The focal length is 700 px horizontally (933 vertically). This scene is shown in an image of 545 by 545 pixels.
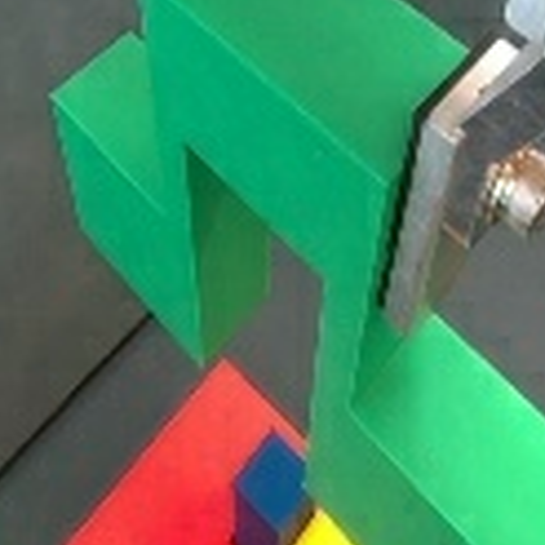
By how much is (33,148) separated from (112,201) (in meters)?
0.262

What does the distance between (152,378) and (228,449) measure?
0.345ft

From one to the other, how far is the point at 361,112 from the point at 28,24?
380 mm

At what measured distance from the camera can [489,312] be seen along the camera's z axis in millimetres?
515

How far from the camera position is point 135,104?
0.215 m

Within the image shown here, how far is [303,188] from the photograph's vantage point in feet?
0.454

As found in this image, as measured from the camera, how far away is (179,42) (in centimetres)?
14.8

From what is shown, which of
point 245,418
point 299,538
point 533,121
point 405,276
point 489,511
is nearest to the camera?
point 533,121

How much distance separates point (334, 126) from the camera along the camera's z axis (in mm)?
126

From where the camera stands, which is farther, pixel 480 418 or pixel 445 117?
pixel 480 418

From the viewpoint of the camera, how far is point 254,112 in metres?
0.139

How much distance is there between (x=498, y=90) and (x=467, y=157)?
1.0 cm

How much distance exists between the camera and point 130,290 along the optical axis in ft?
1.608

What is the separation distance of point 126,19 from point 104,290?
14.4cm

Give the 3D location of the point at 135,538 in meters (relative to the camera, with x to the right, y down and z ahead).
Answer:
(-0.074, 0.108, 0.368)

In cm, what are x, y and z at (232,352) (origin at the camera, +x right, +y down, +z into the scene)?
(-2.9, 4.3, 49.3)

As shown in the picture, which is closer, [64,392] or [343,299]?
[343,299]

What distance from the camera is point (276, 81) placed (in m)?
0.132

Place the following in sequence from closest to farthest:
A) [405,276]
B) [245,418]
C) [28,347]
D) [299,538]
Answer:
[405,276], [299,538], [245,418], [28,347]

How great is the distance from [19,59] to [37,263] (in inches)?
3.92

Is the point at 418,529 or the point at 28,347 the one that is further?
the point at 28,347

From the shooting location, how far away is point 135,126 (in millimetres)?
210

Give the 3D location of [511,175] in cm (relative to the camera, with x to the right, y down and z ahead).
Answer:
(4.0, -1.2, 11.9)
